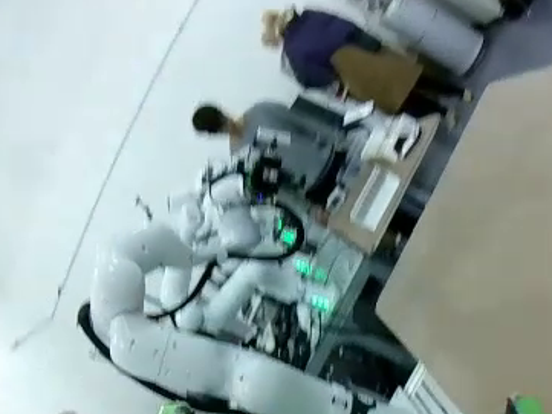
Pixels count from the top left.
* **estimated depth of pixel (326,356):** 221 cm.
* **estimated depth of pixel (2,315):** 404 cm.
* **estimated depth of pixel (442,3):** 373 cm.
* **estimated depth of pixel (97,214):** 406 cm.
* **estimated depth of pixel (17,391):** 333 cm.
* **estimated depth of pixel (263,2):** 384 cm.
